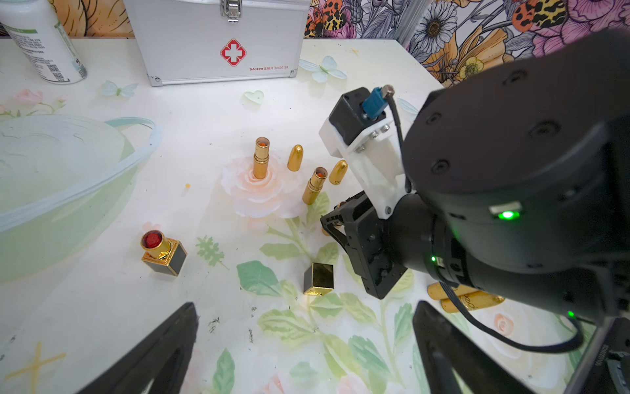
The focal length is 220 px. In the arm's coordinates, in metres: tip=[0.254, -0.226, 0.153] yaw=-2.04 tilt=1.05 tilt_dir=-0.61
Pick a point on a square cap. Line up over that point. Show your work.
Square cap: pixel (319, 279)
Going straight down, the gripper lands at: (272, 330)
Gap right in the picture ≈ 0.040 m
Gap up in the picture ≈ 0.040 m
Picture right, in the arm's axes = (cos(yaw), sin(yaw)) = (cos(-2.04), sin(-2.04)) = (-0.452, -0.892)
Picture up, in the arm's axes = (-sin(yaw), cos(yaw)) = (0.892, -0.452)
Move = gap right · picture right + gap up · picture up = 0.040 · (-0.452, -0.892) + 0.040 · (0.892, -0.452) = (0.018, -0.054) m
Target = tip + move = (0.254, -0.226) + (0.018, -0.054) = (0.272, -0.280) m
Length of the move = √(0.018² + (-0.054)²) = 0.057 m
Already lined up (within 0.02 m)? 0.057 ≥ 0.02, so no
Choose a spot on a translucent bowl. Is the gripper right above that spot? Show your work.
Translucent bowl: pixel (61, 190)
Going straight down, the gripper lands at: (272, 330)
Gap right in the picture ≈ -0.239 m
Gap up in the picture ≈ 0.121 m
Picture right, in the arm's axes = (cos(yaw), sin(yaw)) = (cos(-2.04), sin(-2.04)) = (-0.452, -0.892)
Picture up, in the arm's axes = (-sin(yaw), cos(yaw)) = (0.892, -0.452)
Move = gap right · picture right + gap up · picture up = -0.239 · (-0.452, -0.892) + 0.121 · (0.892, -0.452) = (0.216, 0.158) m
Target = tip + move = (0.254, -0.226) + (0.216, 0.158) = (0.470, -0.068) m
Length of the move = √(0.216² + 0.158²) = 0.268 m
Lined up (within 0.02 m)? 0.268 ≥ 0.02, so no
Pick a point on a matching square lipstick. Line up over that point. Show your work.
Matching square lipstick: pixel (163, 252)
Going straight down, the gripper lands at: (272, 330)
Gap right in the picture ≈ -0.103 m
Gap up in the picture ≈ 0.052 m
Picture right, in the arm's axes = (cos(yaw), sin(yaw)) = (cos(-2.04), sin(-2.04)) = (-0.452, -0.892)
Picture up, in the arm's axes = (-sin(yaw), cos(yaw)) = (0.892, -0.452)
Move = gap right · picture right + gap up · picture up = -0.103 · (-0.452, -0.892) + 0.052 · (0.892, -0.452) = (0.093, 0.068) m
Target = tip + move = (0.254, -0.226) + (0.093, 0.068) = (0.347, -0.158) m
Length of the move = √(0.093² + 0.068²) = 0.115 m
Already lined up (within 0.02 m)? 0.115 ≥ 0.02, so no
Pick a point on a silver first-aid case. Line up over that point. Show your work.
Silver first-aid case: pixel (217, 41)
Going straight down, the gripper lands at: (272, 330)
Gap right in the picture ≈ -0.118 m
Gap up in the picture ≈ 0.353 m
Picture right, in the arm's axes = (cos(yaw), sin(yaw)) = (cos(-2.04), sin(-2.04)) = (-0.452, -0.892)
Picture up, in the arm's axes = (-sin(yaw), cos(yaw)) = (0.892, -0.452)
Move = gap right · picture right + gap up · picture up = -0.118 · (-0.452, -0.892) + 0.353 · (0.892, -0.452) = (0.368, -0.054) m
Target = tip + move = (0.254, -0.226) + (0.368, -0.054) = (0.622, -0.280) m
Length of the move = √(0.368² + (-0.054)²) = 0.372 m
Already lined up (within 0.02 m)? 0.372 ≥ 0.02, so no
